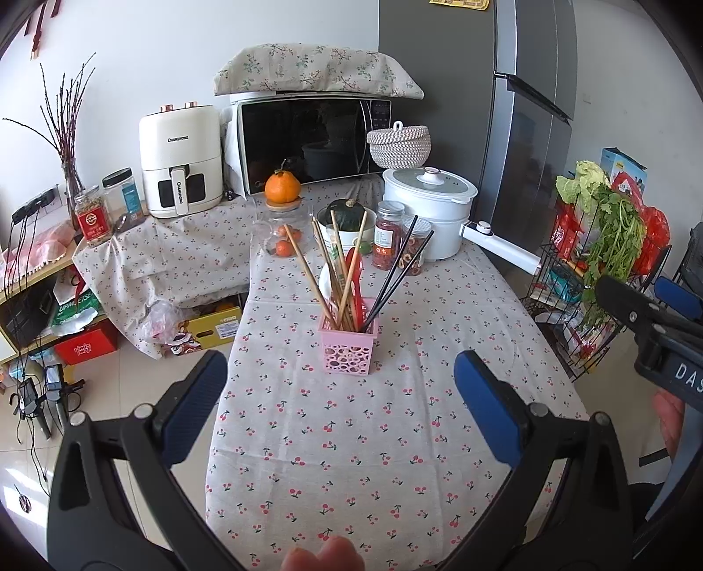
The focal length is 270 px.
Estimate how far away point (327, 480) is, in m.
0.258
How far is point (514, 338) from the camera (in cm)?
43.2
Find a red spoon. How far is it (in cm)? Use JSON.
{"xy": [355, 270], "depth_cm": 37.6}
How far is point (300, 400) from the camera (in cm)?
35.4
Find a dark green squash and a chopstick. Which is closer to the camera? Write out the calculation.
Dark green squash: at (347, 211), depth ≈ 61.3 cm
Chopstick: at (379, 304), depth ≈ 34.9 cm
Depths: 34.9 < 61.3
Closer: chopstick
